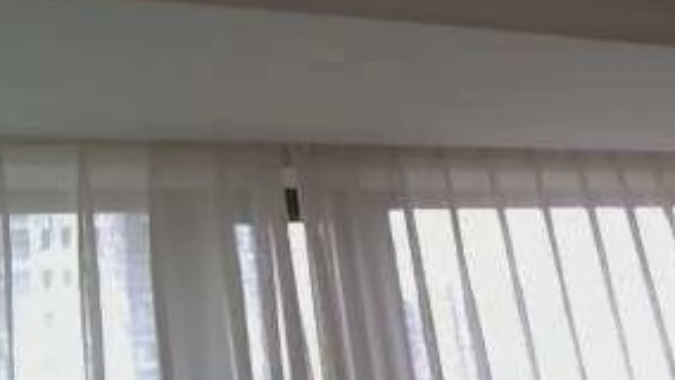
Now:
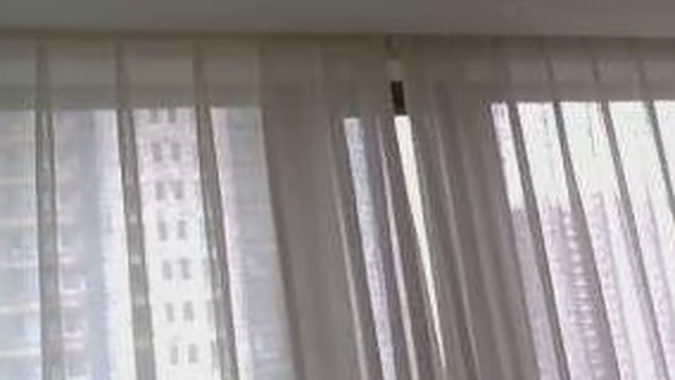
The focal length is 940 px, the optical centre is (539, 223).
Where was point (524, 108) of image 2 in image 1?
[421, 214]
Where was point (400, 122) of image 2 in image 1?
[294, 228]
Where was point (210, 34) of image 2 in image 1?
[97, 135]
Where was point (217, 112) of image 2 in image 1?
[101, 216]
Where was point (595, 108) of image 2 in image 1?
[492, 215]
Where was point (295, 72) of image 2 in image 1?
[186, 175]
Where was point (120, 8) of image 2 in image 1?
[0, 109]
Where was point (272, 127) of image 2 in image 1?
[159, 231]
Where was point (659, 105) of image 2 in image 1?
[556, 213]
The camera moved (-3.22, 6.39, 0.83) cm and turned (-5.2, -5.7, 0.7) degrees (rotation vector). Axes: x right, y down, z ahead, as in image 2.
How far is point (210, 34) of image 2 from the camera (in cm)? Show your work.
In image 1: (97, 135)
Lens distortion: small
With the camera's turn undone = (97, 135) rotated by (5.2, 5.7, -0.7) degrees = (200, 58)
Parallax in y = 58 - 34 = 24 px
Pixels from centre = 58 - 223 = -165 px
Depth = (focal length * move down - pixels from centre * move ahead) / parallax = (940 * 6.39 - (-165) * 0.83) / 24 = (6006.6 - (-136.95)) / 24 = 6143.55 / 24 = 256.0 cm
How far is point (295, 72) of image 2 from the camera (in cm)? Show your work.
In image 1: (186, 175)
Lens distortion: small
With the camera's turn undone = (186, 175) rotated by (5.2, 5.7, -0.7) degrees = (286, 95)
Parallax in y = 95 - 72 = 23 px
Pixels from centre = 95 - 223 = -128 px
Depth = (focal length * move down - pixels from centre * move ahead) / parallax = (940 * 6.39 - (-128) * 0.83) / 23 = (6006.6 - (-106.24)) / 23 = 6112.84 / 23 = 265.8 cm
